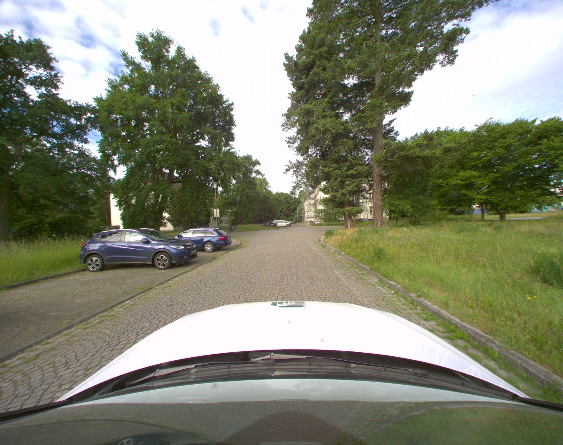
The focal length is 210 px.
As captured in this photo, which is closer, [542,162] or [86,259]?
[86,259]

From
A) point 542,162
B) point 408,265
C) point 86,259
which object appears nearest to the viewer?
point 408,265

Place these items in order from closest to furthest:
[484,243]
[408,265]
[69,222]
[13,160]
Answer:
1. [408,265]
2. [484,243]
3. [13,160]
4. [69,222]

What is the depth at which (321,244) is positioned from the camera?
548 inches

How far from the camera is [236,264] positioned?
8010 mm

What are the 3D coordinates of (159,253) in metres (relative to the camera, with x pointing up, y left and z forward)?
(-1.26, 4.98, 8.36)

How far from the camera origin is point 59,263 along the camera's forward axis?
26.9 ft

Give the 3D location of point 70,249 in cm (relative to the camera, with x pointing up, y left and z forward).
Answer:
(-119, 920, 901)

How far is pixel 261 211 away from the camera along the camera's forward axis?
77.2 metres

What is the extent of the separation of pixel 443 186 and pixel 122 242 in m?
35.5

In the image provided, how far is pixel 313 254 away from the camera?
950 centimetres

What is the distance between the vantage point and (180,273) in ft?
24.0

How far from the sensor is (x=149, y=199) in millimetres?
24653

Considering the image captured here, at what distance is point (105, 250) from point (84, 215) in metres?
23.1

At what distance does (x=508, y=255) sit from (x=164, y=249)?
1100 cm

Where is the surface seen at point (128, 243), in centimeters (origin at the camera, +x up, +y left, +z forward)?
(-84, 606, 814)

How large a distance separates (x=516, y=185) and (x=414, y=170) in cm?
1774

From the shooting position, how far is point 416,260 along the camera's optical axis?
223 inches

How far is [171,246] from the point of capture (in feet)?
26.6

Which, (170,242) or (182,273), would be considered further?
(170,242)

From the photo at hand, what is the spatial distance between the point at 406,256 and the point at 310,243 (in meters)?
8.74

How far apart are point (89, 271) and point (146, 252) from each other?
2.46 m

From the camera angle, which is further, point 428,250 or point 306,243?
point 306,243
